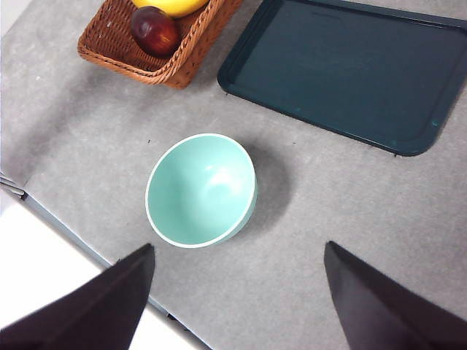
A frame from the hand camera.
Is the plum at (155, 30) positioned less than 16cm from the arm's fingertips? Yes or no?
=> no
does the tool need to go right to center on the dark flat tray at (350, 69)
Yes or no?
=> yes
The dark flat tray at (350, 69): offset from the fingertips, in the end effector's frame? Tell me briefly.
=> Move 12.6cm to the right, 4.7cm up and 28.7cm forward.
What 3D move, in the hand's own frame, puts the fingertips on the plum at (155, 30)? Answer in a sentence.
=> It's 10.9cm to the left, 9.0cm up and 36.0cm forward in the gripper's frame.
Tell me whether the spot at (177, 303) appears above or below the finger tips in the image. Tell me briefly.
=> The spot at (177, 303) appears below the finger tips in the image.
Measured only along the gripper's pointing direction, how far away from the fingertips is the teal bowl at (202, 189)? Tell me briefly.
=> 24.2cm ahead.
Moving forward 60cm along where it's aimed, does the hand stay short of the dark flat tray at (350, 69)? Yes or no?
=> no
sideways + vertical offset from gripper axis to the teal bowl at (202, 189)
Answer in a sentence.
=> It's 4.3cm to the left and 8.2cm down in the gripper's frame.
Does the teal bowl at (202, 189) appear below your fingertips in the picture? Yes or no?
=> No.
